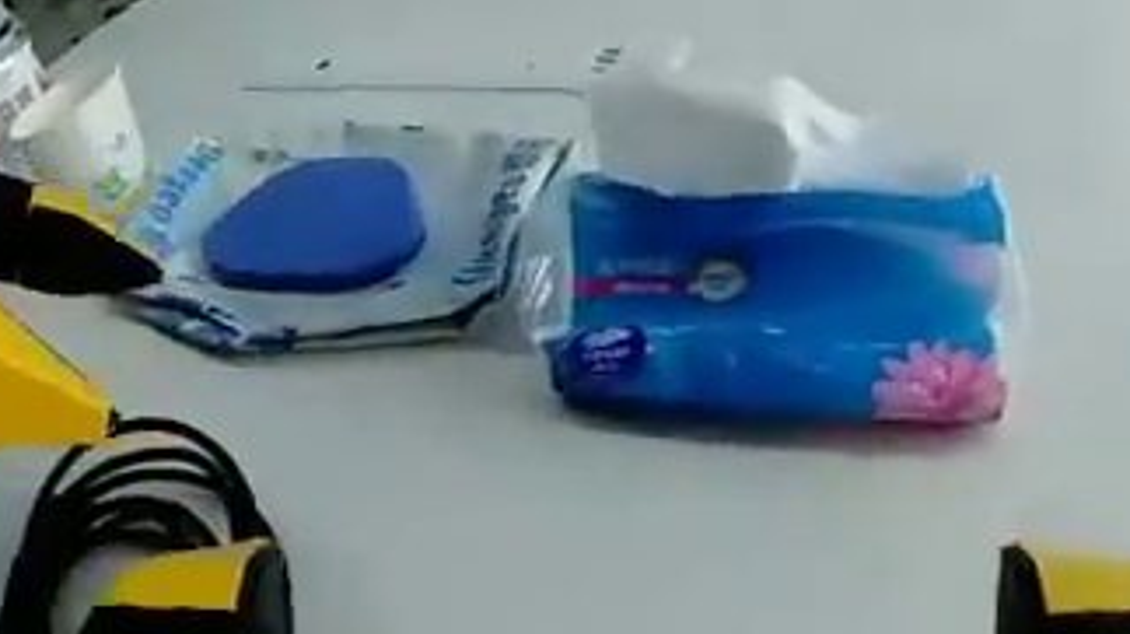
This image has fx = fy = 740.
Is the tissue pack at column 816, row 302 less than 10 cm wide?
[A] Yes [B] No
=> [A]
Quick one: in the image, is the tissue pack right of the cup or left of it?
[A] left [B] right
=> [B]
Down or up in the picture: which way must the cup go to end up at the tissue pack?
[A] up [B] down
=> [B]
